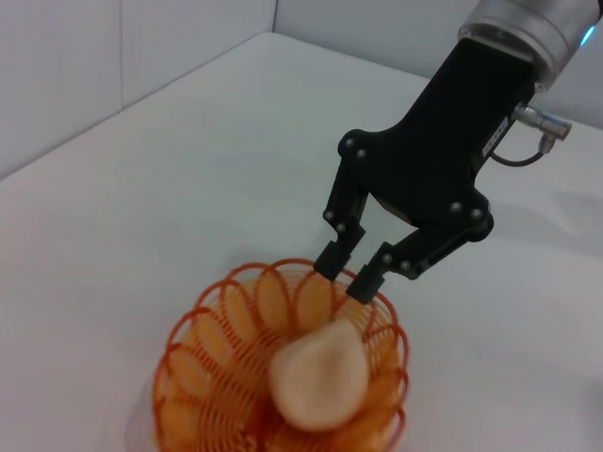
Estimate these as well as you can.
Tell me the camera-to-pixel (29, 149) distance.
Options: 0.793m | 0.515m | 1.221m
0.515m
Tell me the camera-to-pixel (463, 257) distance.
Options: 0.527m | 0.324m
0.527m
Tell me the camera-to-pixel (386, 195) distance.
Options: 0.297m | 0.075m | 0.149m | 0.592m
0.297m
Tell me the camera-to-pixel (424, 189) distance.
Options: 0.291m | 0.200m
0.291m
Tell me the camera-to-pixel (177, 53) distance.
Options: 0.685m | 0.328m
0.685m
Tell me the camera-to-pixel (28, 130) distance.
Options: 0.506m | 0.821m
0.506m
